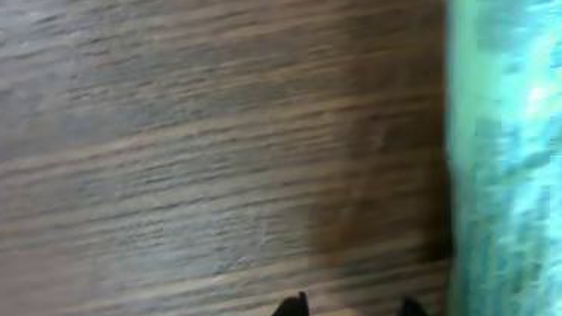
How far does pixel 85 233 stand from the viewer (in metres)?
0.108

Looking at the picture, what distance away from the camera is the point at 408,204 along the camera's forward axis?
0.098 m

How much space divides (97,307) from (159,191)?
0.116ft

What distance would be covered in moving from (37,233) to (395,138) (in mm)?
76

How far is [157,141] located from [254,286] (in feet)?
0.127

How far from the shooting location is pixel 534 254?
92 millimetres

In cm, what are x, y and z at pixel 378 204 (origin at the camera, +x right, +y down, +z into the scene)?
(2.0, 0.9, 9.8)

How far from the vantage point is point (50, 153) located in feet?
0.329

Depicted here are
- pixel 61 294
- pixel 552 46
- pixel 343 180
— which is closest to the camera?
pixel 552 46

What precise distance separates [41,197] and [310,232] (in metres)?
0.054

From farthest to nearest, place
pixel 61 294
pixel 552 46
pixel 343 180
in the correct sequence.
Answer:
pixel 61 294, pixel 343 180, pixel 552 46

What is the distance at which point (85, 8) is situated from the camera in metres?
0.086

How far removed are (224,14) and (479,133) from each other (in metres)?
0.050

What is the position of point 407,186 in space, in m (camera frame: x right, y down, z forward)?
(0.025, 0.006, 0.096)

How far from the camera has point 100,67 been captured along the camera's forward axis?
0.091 metres

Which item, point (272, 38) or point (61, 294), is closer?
point (272, 38)

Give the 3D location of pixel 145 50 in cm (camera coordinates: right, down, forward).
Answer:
(-2.3, -1.9, 8.9)

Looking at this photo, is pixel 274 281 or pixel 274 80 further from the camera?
pixel 274 281

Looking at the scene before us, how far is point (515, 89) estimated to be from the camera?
8.0 centimetres

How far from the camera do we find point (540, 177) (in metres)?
0.086

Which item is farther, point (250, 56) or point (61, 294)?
point (61, 294)

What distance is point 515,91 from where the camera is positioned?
8.0cm

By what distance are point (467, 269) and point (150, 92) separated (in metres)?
0.071
